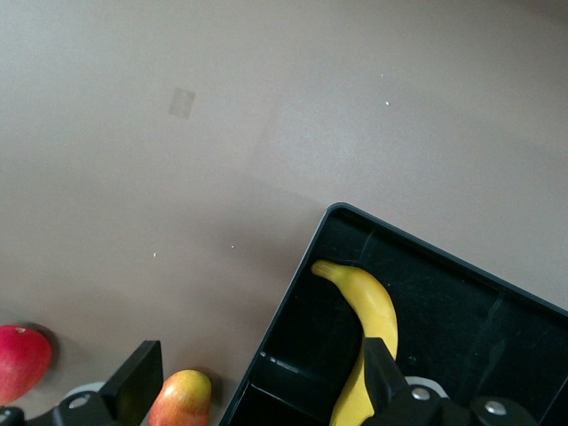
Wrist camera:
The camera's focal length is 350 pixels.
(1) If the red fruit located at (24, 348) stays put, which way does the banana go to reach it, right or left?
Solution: left
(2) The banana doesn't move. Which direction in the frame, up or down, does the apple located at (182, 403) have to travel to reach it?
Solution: up
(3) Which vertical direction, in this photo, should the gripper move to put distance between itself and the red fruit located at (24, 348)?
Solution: up
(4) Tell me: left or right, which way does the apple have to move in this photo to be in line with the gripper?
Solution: right
